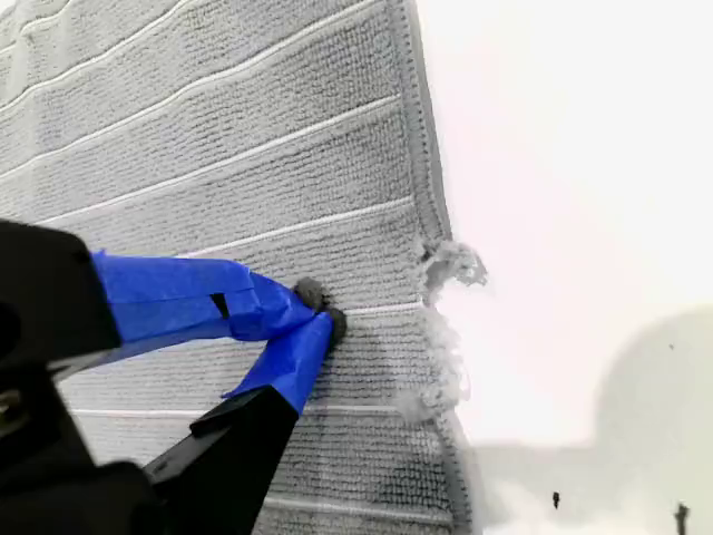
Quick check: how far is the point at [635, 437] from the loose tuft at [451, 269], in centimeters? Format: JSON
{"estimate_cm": 5.2}

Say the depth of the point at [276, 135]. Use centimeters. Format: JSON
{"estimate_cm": 15.3}

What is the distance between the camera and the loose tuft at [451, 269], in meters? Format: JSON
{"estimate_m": 0.123}

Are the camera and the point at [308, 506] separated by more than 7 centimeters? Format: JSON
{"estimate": true}

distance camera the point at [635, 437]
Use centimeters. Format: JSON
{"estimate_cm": 10.3}

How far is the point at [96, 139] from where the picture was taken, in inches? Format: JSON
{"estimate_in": 7.9}

